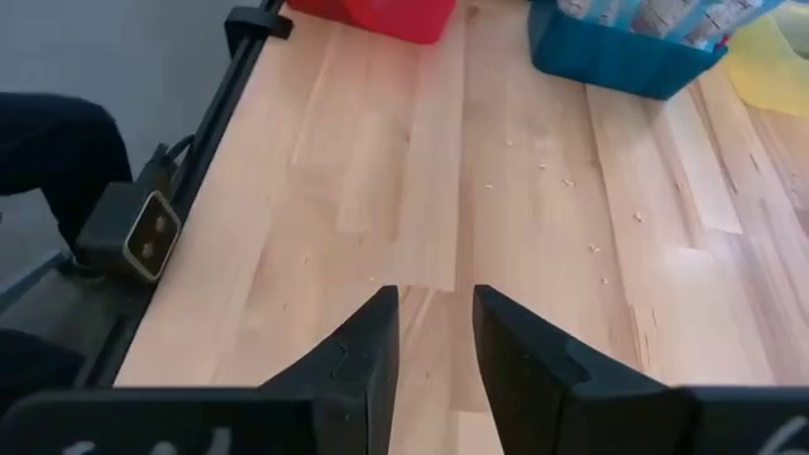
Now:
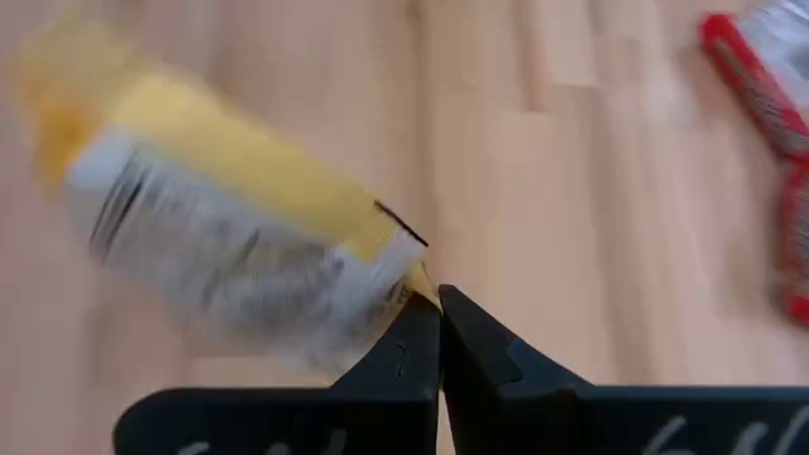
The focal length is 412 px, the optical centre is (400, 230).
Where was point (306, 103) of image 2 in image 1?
[526, 219]
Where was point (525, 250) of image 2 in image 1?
[706, 360]
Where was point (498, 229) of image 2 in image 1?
[681, 338]
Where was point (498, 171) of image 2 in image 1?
[674, 290]
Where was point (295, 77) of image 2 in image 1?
[516, 200]
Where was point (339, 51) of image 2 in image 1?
[545, 185]
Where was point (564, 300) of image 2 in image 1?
hidden
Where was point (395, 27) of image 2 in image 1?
[583, 173]
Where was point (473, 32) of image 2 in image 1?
[639, 182]
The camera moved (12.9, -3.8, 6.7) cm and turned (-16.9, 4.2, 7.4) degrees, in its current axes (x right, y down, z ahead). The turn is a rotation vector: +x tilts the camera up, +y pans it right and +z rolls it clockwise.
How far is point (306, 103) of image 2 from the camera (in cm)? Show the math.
In image 1: (526, 219)
Lens distortion: small
Without the rotation = (526, 219) rotated by (16.9, -4.2, -7.4) degrees = (489, 79)
Shift in x = 489 - 306 = 183 px
Pixels from centre = 489 - 400 = 89 px
Depth = (focal length * move right - pixels from centre * move ahead) / shift = (412 * 12.9 - 89 * 6.7) / 183 = (5314.8 - 596.3) / 183 = 4718.5 / 183 = 25.8 cm
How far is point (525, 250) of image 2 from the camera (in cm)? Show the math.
In image 1: (706, 360)
Lens distortion: small
Without the rotation = (706, 360) rotated by (16.9, -4.2, -7.4) degrees = (658, 197)
Shift in x = 658 - 525 = 133 px
Pixels from centre = 658 - 400 = 258 px
Depth = (focal length * move right - pixels from centre * move ahead) / shift = (412 * 12.9 - 258 * 6.7) / 133 = (5314.8 - 1728.6) / 133 = 3586.2 / 133 = 27.0 cm
